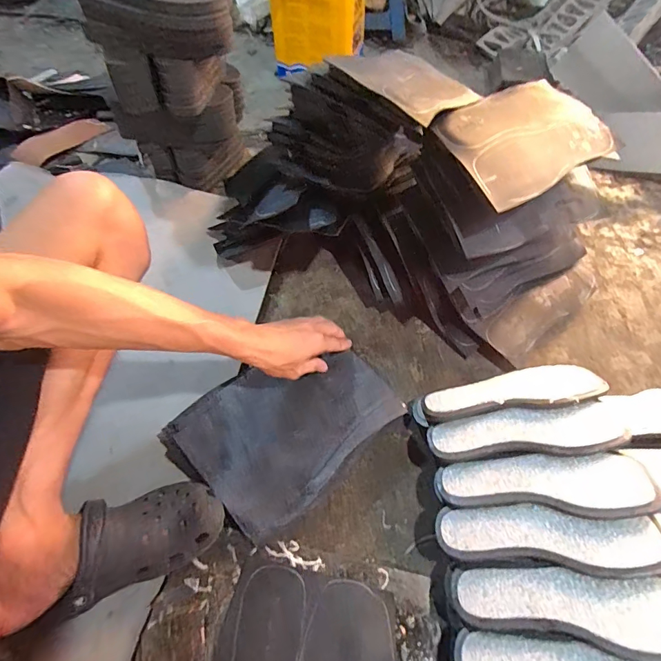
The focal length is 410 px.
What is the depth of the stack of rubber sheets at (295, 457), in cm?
58.3
